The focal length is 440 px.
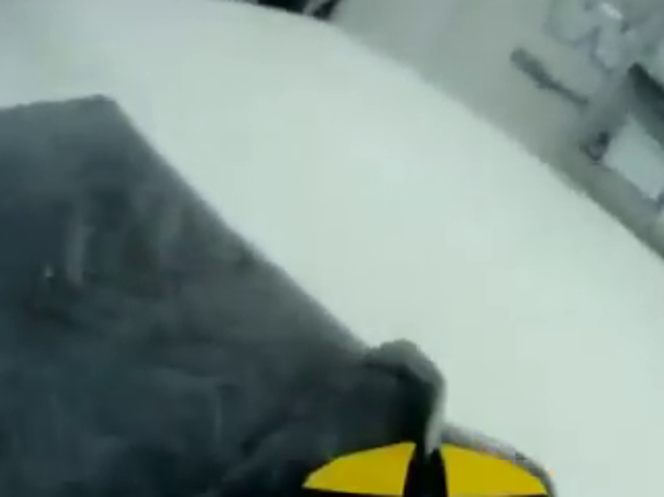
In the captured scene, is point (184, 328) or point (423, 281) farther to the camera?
point (423, 281)

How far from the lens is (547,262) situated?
0.399 metres

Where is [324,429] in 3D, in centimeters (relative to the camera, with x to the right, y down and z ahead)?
(-0.4, 6.1, 14.0)

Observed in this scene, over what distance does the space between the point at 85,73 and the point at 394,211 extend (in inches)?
11.33

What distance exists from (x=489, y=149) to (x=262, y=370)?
61.2 cm

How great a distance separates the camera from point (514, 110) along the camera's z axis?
2324 mm

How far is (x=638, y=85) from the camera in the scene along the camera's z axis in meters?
1.859

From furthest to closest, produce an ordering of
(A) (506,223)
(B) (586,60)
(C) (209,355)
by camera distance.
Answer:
(B) (586,60) > (A) (506,223) > (C) (209,355)

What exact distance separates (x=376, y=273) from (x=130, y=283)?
0.482 feet

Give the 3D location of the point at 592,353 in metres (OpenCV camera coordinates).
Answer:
(0.205, 0.086, 0.296)

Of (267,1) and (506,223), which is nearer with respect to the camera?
(506,223)

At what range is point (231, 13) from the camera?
670 mm

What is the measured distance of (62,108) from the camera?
0.791 feet

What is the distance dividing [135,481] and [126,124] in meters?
0.223

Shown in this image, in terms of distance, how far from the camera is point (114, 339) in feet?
0.476

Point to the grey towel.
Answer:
(15, 353)

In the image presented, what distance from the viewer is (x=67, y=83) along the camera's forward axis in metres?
0.280

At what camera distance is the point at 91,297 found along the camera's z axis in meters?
0.153
